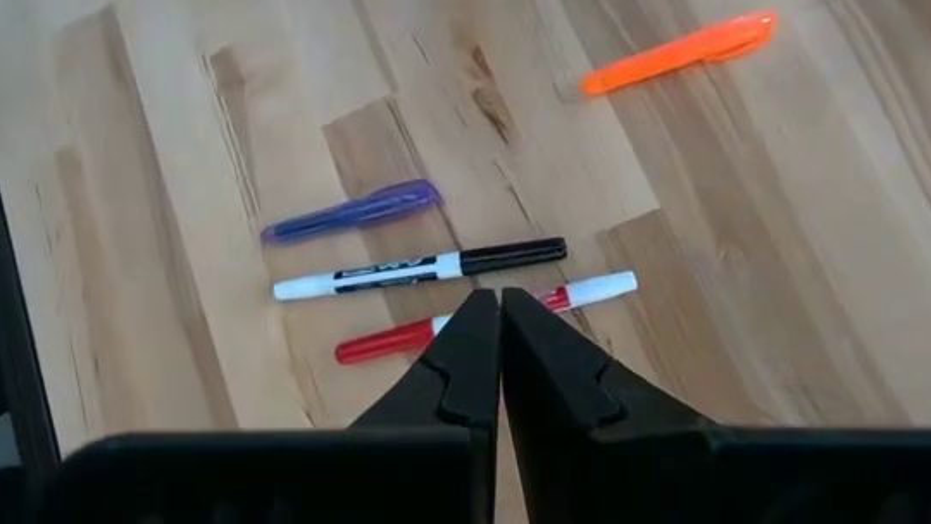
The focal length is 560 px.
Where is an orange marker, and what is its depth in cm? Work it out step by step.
Pixel: (721, 42)
Edges: (582, 88), (774, 24)
Apparent size = sqrt((774 - 582)**2 + (88 - 24)**2) = 202 px
Physical size ~ 8.8 cm
Distance = focal length * physical size / apparent size = 560 * 8.8 / 202 = 24.4 cm
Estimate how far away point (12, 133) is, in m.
0.309
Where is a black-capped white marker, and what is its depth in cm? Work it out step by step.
Pixel: (476, 262)
Edges: (275, 290), (565, 249)
Apparent size = sqrt((565 - 275)**2 + (290 - 249)**2) = 293 px
Physical size ~ 13.5 cm
Distance = focal length * physical size / apparent size = 560 * 13.5 / 293 = 25.8 cm
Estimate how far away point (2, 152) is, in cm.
30.8
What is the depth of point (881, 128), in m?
0.239
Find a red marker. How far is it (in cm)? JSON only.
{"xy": [407, 336], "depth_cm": 24.8}
